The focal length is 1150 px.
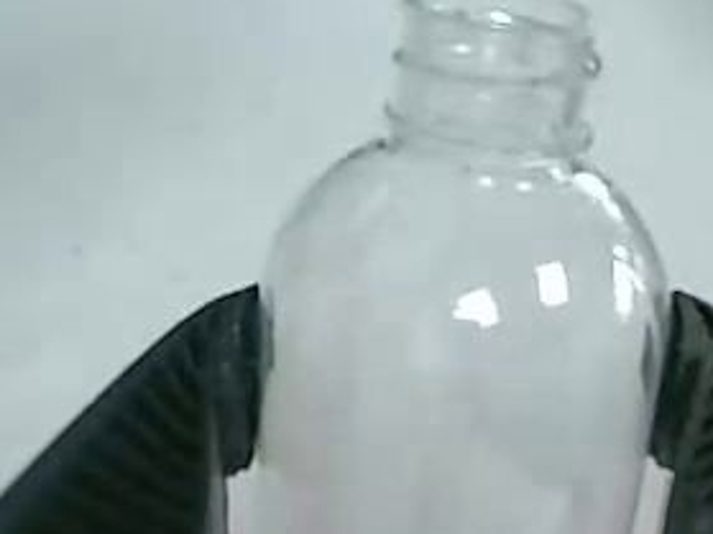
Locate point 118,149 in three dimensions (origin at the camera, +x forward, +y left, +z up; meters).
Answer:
(0.372, 0.075, 0.037)

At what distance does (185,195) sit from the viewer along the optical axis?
0.354m

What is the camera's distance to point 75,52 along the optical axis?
0.417 metres

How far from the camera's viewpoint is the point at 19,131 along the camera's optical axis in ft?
1.242

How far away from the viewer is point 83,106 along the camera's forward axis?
39.0cm

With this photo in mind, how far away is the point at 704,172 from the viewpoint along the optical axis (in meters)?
0.363

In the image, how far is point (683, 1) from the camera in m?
0.454

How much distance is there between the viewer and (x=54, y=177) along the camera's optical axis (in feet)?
1.182

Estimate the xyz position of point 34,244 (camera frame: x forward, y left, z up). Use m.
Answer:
(0.336, 0.090, 0.007)

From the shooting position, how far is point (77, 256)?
33.1 centimetres

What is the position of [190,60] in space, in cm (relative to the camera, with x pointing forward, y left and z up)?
(41.5, 5.9, 7.4)

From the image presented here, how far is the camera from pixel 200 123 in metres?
0.383
